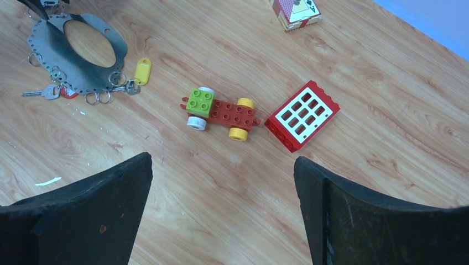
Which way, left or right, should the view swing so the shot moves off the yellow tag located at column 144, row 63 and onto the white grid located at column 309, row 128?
right
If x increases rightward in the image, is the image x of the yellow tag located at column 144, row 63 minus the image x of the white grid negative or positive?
negative
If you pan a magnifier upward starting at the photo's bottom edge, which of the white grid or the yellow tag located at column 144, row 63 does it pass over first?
the white grid
